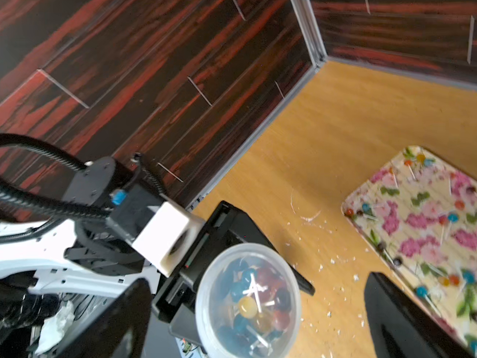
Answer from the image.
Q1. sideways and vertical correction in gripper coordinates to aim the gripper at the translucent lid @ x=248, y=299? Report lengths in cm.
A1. Left by 0.4 cm, down by 4.2 cm.

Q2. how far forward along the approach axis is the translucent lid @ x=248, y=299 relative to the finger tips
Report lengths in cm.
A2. 2.4 cm.

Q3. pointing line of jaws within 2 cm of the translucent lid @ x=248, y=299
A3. No.

